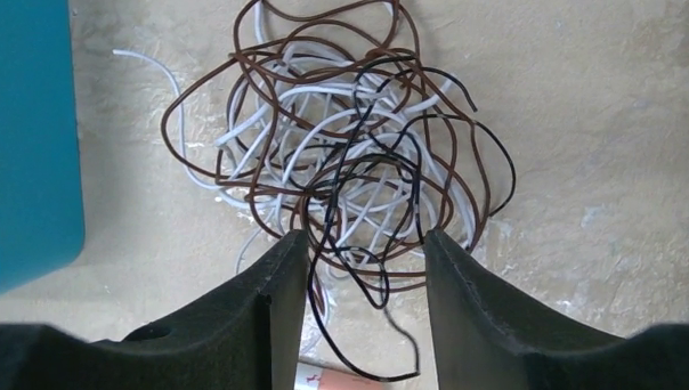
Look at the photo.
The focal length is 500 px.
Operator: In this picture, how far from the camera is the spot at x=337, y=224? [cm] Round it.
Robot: 22 cm
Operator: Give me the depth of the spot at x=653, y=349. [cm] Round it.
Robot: 4 cm
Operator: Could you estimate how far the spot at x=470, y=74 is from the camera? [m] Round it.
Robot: 0.21 m
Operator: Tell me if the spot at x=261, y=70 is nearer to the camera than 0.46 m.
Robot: yes
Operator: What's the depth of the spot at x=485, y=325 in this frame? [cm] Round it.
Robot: 8 cm
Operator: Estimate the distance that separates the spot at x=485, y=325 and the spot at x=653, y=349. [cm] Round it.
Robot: 4 cm
